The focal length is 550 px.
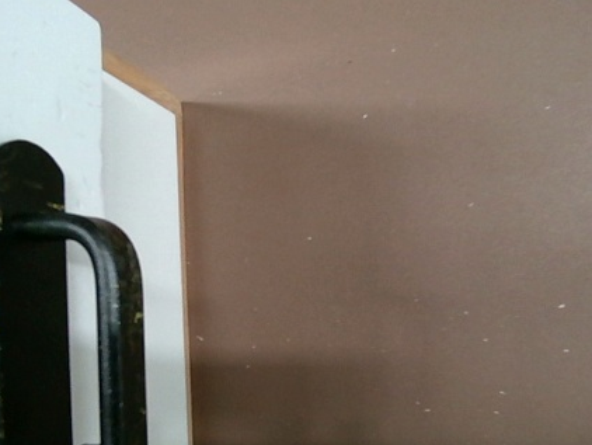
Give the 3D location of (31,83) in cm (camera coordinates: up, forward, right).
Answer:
(4.3, 17.3, -8.2)

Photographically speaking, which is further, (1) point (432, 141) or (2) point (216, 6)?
(2) point (216, 6)

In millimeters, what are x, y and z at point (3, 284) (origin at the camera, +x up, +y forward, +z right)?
(-17, 147, -79)

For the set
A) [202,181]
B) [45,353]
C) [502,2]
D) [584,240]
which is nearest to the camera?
[45,353]

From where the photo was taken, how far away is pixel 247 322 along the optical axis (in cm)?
29.7

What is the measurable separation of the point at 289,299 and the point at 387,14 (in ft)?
0.520

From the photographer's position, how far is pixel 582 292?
0.829ft

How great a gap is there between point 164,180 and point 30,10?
121 mm

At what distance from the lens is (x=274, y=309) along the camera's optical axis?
29.4 cm

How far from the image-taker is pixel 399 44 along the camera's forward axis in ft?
0.953

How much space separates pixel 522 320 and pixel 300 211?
12.6 cm

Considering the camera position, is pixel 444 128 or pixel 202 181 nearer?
pixel 444 128

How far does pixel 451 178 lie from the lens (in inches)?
10.85

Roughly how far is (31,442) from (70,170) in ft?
0.282

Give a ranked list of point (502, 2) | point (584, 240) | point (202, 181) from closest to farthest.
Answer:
point (584, 240)
point (502, 2)
point (202, 181)

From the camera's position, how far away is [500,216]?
267mm

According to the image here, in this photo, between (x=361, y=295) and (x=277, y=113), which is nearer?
(x=361, y=295)

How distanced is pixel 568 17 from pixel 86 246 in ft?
0.812

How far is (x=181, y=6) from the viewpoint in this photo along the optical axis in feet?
1.077

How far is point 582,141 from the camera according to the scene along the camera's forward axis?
0.855ft

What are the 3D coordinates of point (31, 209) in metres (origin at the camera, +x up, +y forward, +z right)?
(0.003, 0.160, -0.077)

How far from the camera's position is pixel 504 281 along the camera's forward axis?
0.863 ft

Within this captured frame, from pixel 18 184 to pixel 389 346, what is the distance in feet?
0.618
